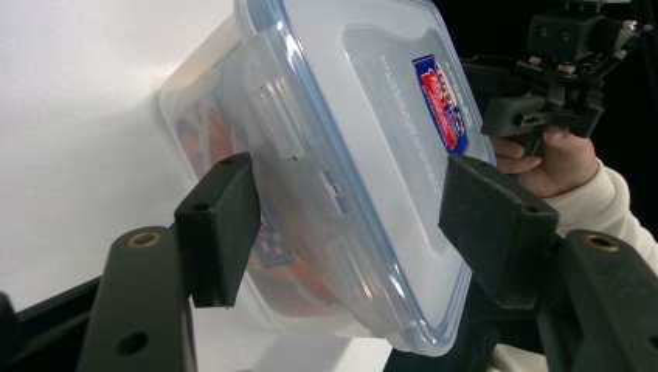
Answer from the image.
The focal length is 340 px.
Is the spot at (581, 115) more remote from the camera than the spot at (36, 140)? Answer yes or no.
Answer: Yes
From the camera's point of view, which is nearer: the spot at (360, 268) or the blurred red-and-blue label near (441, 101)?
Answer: The spot at (360, 268)
